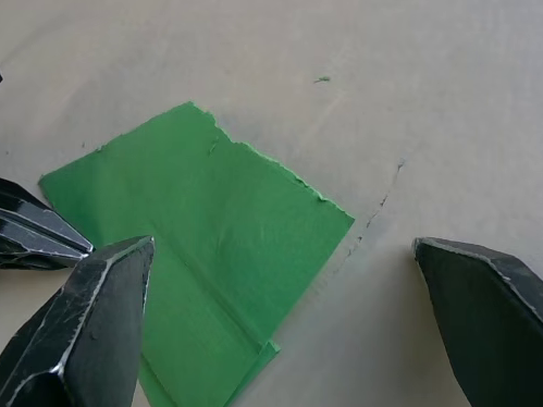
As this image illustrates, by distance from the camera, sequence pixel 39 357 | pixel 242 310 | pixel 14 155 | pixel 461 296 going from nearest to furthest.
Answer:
pixel 39 357
pixel 461 296
pixel 242 310
pixel 14 155

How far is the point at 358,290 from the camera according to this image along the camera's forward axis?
0.353ft

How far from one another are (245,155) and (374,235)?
0.051 meters

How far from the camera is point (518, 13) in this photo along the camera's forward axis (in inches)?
4.59

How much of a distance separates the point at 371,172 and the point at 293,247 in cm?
3.0

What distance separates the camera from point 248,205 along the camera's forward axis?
130 mm

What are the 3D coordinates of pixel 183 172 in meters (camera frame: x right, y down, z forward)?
(-0.031, -0.011, 0.150)

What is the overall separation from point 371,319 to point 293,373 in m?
0.024

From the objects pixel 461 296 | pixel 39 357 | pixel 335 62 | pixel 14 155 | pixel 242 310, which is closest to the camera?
pixel 39 357

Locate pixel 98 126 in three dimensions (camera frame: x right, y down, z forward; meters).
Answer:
(-0.078, -0.035, 0.188)

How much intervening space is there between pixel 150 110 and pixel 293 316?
109 mm

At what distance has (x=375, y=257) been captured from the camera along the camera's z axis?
0.109 metres

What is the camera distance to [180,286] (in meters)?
0.129

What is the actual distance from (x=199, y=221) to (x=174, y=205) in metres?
0.014

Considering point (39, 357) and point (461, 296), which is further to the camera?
point (461, 296)

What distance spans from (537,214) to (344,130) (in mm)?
55

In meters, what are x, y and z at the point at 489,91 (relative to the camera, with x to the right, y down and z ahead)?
(0.057, -0.029, 0.112)

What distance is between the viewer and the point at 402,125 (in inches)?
4.72

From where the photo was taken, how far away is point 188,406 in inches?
4.54

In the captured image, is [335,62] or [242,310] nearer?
[242,310]

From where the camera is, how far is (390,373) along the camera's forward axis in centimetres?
9.8

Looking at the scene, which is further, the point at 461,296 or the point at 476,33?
the point at 476,33

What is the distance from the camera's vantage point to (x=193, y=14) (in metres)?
0.184
